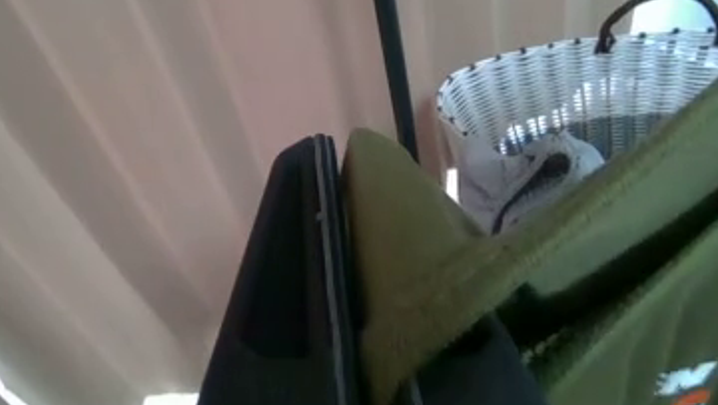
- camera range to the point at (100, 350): 93cm.
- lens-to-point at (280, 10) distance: 83cm.
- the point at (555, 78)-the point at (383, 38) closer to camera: The point at (383, 38).
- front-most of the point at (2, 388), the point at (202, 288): The point at (2, 388).
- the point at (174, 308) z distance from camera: 97cm.
